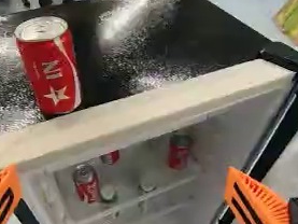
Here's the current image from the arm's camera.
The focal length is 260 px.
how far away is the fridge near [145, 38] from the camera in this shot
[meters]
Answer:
The picture puts the fridge near [145, 38] at a depth of 0.464 metres.
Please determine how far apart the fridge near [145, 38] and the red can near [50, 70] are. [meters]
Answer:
The real-world distance between the fridge near [145, 38] and the red can near [50, 70] is approximately 0.232 metres.
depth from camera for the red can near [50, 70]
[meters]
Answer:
Relative to the camera, the red can near [50, 70] sits at a depth of 0.273 metres.
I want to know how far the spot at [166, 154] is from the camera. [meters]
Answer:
The camera sees the spot at [166, 154] at a depth of 0.765 metres.
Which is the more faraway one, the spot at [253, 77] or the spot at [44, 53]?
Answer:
Ranking the spot at [253, 77] and the spot at [44, 53] by depth, the farther comes out as the spot at [253, 77].
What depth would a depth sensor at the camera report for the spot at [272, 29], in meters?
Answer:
Looking through the camera, the spot at [272, 29] is about 2.210 metres away.
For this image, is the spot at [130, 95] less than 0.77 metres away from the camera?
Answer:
Yes
